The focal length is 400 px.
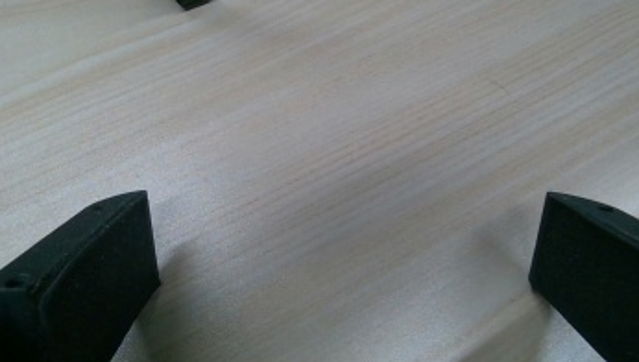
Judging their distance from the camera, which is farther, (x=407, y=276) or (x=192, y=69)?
(x=192, y=69)

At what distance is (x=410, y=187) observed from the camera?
0.368 ft

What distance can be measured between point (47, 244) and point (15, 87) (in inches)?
3.56

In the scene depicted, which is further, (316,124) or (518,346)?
(316,124)

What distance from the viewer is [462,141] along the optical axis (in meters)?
0.119

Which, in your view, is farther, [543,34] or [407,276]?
[543,34]

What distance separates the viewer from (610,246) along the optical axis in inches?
2.56

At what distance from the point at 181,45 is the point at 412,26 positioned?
0.258 feet

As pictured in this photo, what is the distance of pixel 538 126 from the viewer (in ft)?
0.402

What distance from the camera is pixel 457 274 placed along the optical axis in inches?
4.02

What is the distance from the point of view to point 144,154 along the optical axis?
11.5 centimetres

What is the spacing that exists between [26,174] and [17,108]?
25 mm

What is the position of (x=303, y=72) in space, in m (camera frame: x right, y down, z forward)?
(-0.005, -0.035, 0.129)

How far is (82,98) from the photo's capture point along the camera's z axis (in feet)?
0.403

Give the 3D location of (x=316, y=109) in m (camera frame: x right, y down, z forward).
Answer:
(-0.001, -0.022, 0.123)

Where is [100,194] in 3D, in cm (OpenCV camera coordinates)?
(-6.1, 0.4, 10.9)

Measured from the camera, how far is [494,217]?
0.109 m

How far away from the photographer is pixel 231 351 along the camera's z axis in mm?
92

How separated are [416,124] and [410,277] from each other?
4.7cm

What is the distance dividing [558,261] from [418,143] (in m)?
0.053
